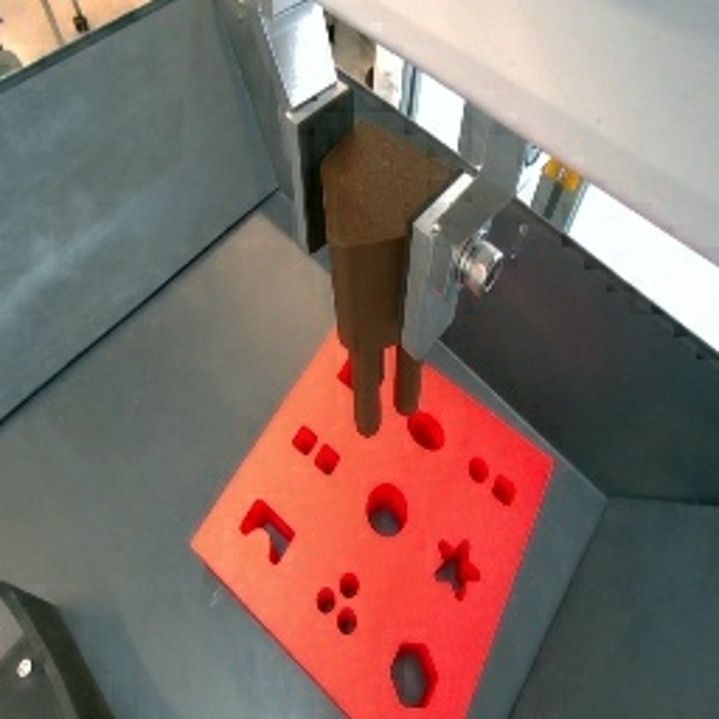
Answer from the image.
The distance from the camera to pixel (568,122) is 69 millimeters.
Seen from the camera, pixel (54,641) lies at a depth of 339 millimeters.
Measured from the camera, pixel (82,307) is 487 millimeters away.
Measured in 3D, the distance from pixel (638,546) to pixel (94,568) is 489 millimeters.
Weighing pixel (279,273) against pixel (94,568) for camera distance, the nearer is pixel (94,568).
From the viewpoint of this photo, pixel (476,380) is 487 millimeters away.
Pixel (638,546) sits 381 millimeters from the camera.
